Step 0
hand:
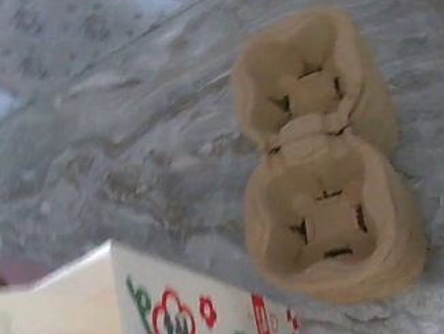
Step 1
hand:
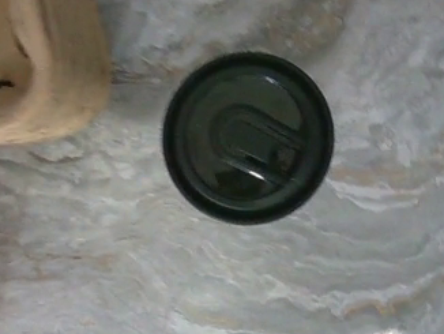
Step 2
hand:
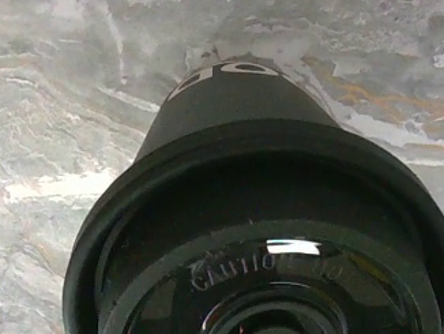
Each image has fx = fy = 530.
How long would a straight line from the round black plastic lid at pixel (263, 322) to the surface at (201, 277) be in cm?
1.4 cm
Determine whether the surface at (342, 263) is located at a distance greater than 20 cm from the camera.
no
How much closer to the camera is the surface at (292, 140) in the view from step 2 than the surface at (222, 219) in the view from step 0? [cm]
47.7 cm
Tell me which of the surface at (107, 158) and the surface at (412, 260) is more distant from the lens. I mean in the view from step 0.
the surface at (107, 158)
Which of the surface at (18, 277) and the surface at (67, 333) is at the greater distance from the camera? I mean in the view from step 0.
the surface at (18, 277)
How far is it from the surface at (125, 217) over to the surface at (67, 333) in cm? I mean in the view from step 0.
35.5 cm
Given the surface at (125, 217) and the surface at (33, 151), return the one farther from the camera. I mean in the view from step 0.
the surface at (33, 151)
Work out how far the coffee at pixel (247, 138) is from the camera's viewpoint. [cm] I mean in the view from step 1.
26.3 cm
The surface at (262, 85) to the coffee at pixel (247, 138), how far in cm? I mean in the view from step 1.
2.7 cm
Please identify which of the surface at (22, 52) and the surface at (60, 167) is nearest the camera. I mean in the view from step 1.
the surface at (22, 52)
